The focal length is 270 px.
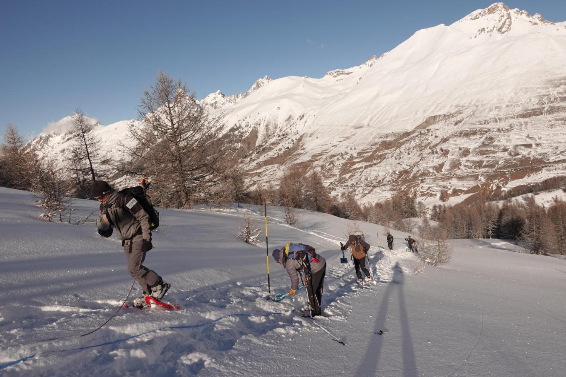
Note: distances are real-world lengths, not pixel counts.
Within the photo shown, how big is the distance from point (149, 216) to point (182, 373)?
7.44ft

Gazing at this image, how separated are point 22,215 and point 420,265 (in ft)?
57.3

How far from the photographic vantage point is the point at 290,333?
14.1ft

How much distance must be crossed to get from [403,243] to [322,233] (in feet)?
31.6

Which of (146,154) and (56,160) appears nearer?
(56,160)

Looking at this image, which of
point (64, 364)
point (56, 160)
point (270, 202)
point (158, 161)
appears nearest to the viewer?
point (64, 364)

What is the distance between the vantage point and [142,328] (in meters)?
3.74

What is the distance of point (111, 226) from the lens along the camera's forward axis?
4.16 meters

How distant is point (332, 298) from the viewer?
6.87 metres

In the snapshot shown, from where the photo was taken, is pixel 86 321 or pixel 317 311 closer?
pixel 86 321

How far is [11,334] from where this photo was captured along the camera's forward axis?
3.19m

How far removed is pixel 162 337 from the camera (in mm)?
3605

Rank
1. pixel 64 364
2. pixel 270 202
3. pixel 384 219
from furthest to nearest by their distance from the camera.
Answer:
pixel 384 219 → pixel 270 202 → pixel 64 364

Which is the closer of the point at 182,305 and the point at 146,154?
the point at 182,305

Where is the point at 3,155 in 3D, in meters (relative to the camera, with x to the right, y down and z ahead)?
(-24.18, -2.89, 23.33)

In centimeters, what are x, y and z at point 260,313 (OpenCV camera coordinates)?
(-43, 237, 513)

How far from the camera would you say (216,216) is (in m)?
16.6

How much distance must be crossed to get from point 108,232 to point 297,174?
52.6 meters

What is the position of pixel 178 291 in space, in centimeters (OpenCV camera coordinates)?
(-212, 209, 548)

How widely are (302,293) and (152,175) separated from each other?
1416cm

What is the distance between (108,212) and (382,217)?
71.9 meters

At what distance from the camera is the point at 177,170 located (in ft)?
56.9

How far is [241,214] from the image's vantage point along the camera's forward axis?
19812 mm
